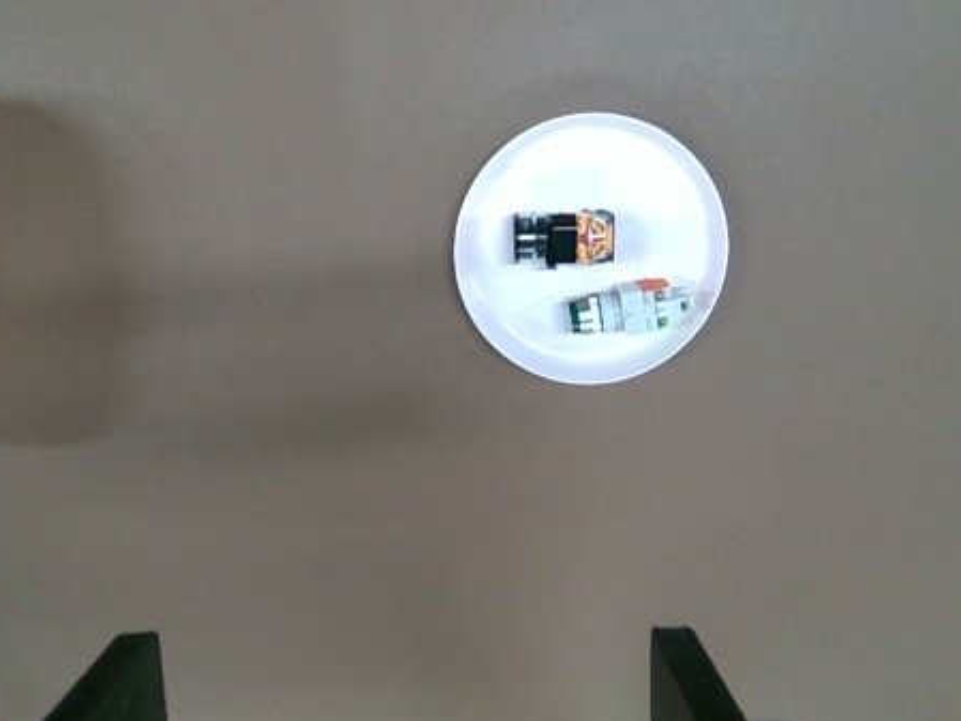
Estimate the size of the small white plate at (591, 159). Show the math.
Real size ≈ 18.5 cm
Opposite edges: (454, 249), (726, 249)
Apparent size = 726 − 454 = 272 px
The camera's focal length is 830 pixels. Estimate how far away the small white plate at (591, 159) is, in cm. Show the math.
Depth = focal length × real size / apparent size = 830 × 18.5 / 272 = 56.5 cm
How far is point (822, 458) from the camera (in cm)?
60.5
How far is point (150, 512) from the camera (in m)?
0.65
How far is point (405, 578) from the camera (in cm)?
64.7
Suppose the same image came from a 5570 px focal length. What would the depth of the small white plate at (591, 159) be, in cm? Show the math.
Depth = focal length × real size / apparent size = 5570 × 18.5 / 272 = 378.8 cm
